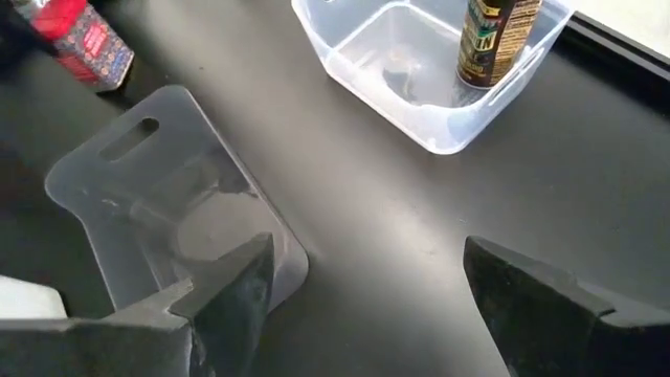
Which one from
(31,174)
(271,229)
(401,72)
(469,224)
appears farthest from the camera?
(31,174)

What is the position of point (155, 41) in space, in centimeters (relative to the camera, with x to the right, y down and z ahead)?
(-24.4, -19.9, 45.0)

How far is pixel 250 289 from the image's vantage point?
0.274 ft

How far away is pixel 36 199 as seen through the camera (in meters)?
0.384

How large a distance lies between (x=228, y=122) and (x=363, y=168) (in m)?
0.163

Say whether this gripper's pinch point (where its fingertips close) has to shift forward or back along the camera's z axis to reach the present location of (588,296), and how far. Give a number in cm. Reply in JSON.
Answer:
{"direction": "back", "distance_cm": 4.4}

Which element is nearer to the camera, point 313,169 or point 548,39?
point 548,39

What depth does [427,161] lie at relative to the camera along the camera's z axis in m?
0.305

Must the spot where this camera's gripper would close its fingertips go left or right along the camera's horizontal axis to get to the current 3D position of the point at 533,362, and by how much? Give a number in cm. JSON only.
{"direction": "right", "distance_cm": 3.3}

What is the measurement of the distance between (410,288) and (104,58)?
0.432 m

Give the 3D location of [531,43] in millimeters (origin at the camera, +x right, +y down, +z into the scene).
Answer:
(161, -122, 280)

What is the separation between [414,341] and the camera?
0.251 meters

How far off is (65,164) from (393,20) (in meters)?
0.345

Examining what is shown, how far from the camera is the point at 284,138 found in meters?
0.347

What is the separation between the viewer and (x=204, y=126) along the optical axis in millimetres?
326

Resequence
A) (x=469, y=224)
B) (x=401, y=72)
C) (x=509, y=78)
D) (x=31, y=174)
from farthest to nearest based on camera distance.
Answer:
1. (x=31, y=174)
2. (x=401, y=72)
3. (x=469, y=224)
4. (x=509, y=78)

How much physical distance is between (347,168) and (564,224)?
0.184 metres

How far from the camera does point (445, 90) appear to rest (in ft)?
1.072

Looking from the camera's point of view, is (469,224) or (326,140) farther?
(326,140)

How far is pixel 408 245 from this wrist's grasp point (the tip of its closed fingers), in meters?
0.179

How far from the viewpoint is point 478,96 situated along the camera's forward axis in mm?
315

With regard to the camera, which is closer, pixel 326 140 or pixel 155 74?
pixel 326 140

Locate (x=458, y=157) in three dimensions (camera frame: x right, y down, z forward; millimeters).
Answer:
(106, -29, 301)

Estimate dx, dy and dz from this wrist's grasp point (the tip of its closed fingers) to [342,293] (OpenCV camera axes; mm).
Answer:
(-7, 66, 166)

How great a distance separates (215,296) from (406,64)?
1.095 feet

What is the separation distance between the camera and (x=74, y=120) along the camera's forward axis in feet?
1.383

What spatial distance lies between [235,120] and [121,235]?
159mm
